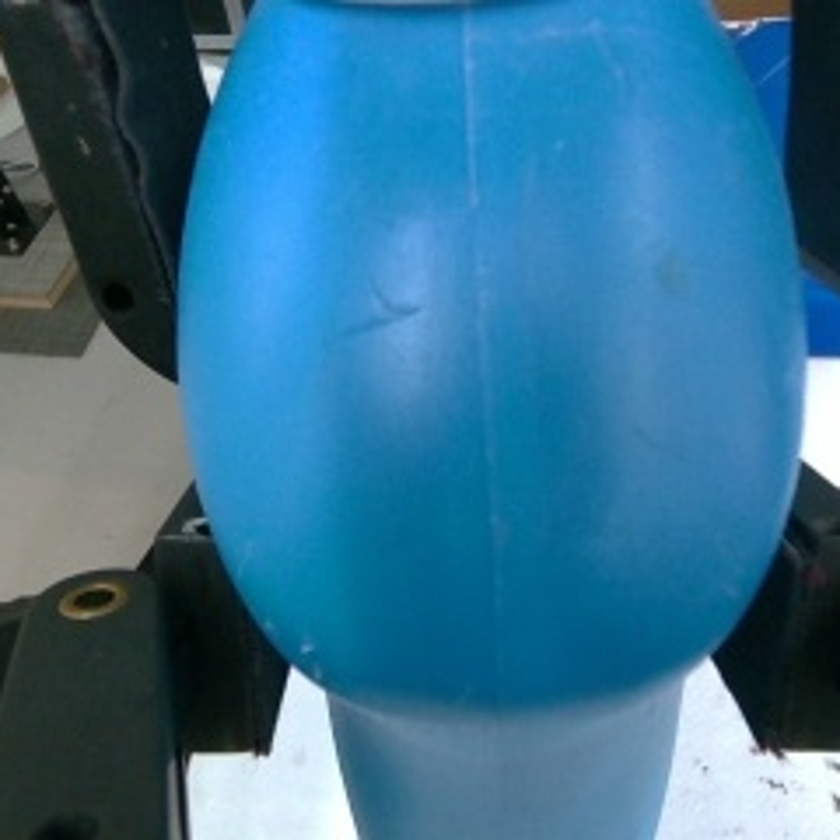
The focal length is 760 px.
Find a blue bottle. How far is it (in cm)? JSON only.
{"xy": [491, 334], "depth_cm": 5.3}
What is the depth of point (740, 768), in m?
0.261
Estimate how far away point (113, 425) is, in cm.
126.8
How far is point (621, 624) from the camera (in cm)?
6.1
